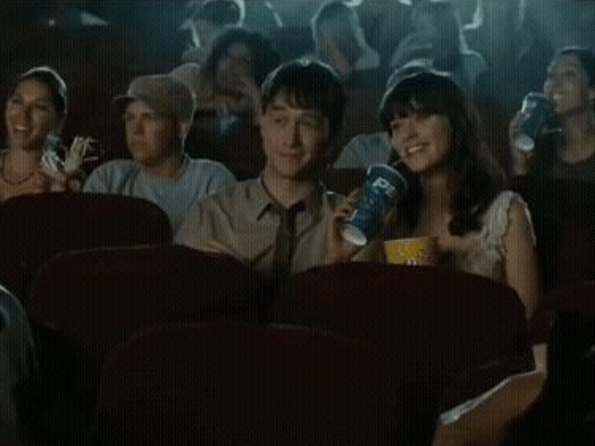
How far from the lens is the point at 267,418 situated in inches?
86.6

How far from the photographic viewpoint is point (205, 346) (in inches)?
88.1

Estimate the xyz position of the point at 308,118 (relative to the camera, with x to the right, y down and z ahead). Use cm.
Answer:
(2, -21, 340)

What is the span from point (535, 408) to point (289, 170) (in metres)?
1.45

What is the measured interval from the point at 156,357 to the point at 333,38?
395 cm

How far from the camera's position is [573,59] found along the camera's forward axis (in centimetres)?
448

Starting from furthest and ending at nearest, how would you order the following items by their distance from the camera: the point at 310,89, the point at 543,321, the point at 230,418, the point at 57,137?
the point at 57,137 > the point at 310,89 > the point at 543,321 > the point at 230,418

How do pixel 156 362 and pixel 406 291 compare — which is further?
pixel 406 291

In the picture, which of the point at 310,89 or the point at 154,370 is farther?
the point at 310,89

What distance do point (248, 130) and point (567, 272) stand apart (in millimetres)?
1544

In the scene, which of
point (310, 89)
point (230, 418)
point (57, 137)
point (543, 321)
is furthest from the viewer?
point (57, 137)

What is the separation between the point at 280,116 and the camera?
3.40m

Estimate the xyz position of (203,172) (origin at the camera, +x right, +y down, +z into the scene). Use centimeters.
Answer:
(-22, -12, 404)

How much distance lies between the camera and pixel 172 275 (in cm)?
281

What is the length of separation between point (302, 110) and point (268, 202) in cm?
20

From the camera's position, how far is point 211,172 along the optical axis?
4035 millimetres

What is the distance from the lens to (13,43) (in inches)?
277

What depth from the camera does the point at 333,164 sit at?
4485 millimetres

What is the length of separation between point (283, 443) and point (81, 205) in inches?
50.4

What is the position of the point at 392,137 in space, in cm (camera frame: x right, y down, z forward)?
(18, -17, 330)

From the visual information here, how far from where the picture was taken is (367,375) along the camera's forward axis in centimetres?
217

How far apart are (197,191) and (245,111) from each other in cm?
87

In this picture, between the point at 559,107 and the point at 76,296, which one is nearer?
the point at 76,296
